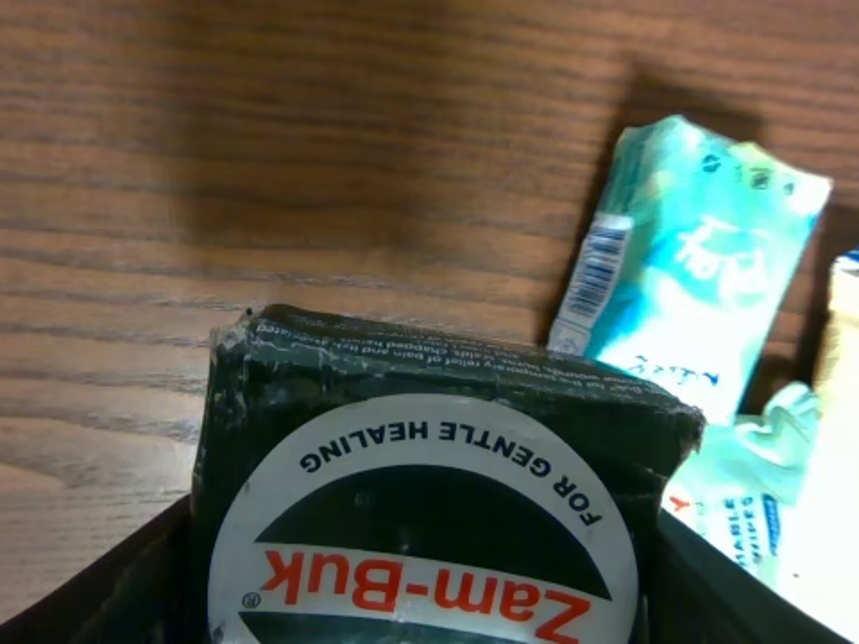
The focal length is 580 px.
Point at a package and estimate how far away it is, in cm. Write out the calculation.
Pixel: (433, 471)
Edge pixels: (196, 466), (655, 534)
Size in the image = √((655 − 196)² + (534 − 466)²) = 464 px
Actual size ≈ 5.7 cm
Distance from the camera = focal length × actual size ÷ size in the image = 580 × 5.7 ÷ 464 = 7.1 cm
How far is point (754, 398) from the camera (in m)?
0.198
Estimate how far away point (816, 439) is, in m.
0.183
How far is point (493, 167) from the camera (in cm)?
16.3
